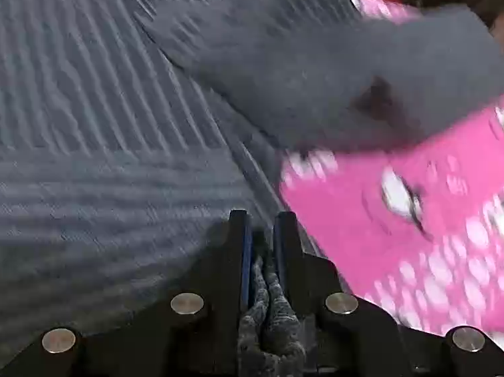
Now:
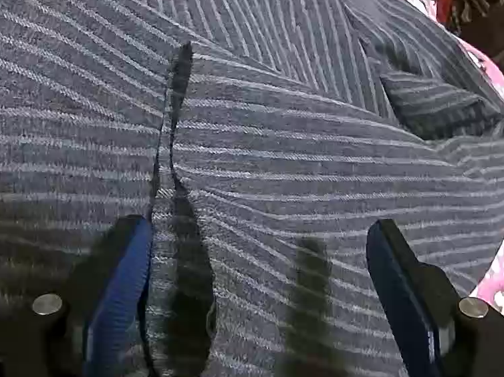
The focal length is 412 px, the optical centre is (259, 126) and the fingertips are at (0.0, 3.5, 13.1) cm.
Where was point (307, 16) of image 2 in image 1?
[84, 50]
